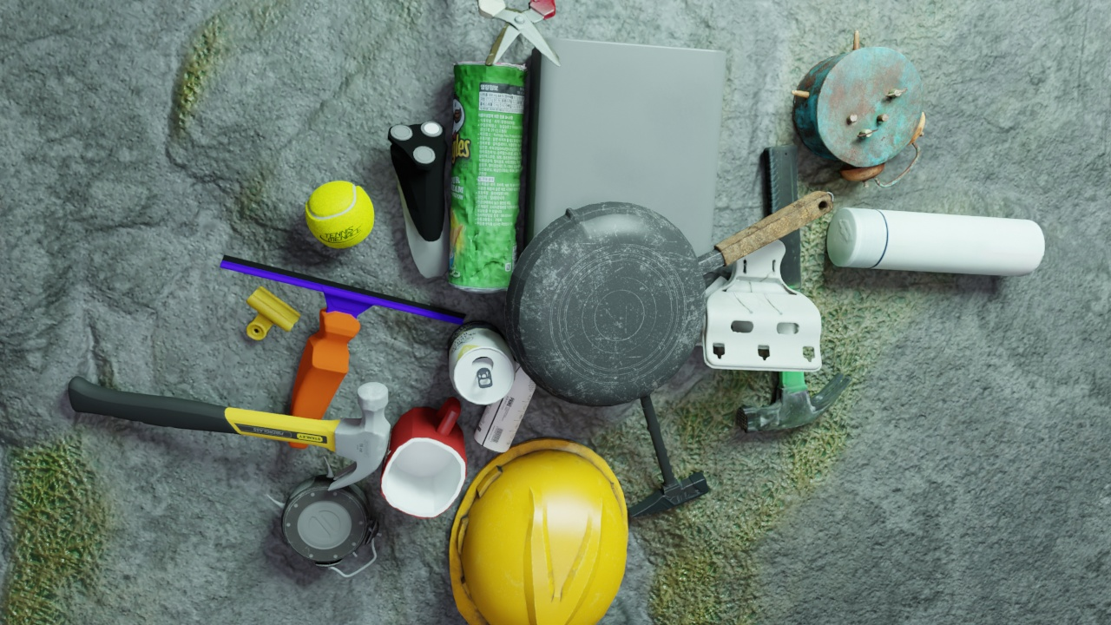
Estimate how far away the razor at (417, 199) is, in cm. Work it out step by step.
Edge pixels: (414, 124), (436, 277)
Real size parallel to the image plane ~ 15.6 cm
Size in pixels = sqrt((436 - 414)**2 + (277 - 124)**2) = 155 px
Focal length ~ 800 px
Distance = focal length * real size / size in pixels = 800 * 15.6 / 155 = 80.5 cm
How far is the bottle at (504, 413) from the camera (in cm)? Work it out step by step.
Edge pixels: (522, 369), (487, 449)
Real size parallel to the image plane ~ 9.4 cm
Size in pixels = sqrt((522 - 487)**2 + (449 - 369)**2) = 87 px
Distance = focal length * real size / size in pixels = 800 * 9.4 / 87 = 86.4 cm
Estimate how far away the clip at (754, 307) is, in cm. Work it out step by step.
Edge pixels: (775, 241), (774, 371)
Real size parallel to the image plane ~ 13.9 cm
Size in pixels = sqrt((775 - 774)**2 + (371 - 241)**2) = 130 px
Distance = focal length * real size / size in pixels = 800 * 13.9 / 130 = 85.5 cm
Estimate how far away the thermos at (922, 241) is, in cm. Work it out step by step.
Edge pixels: (827, 236), (1045, 250)
Real size parallel to the image plane ~ 24.4 cm
Size in pixels = sqrt((1045 - 827)**2 + (250 - 236)**2) = 218 px
Distance = focal length * real size / size in pixels = 800 * 24.4 / 218 = 89.5 cm
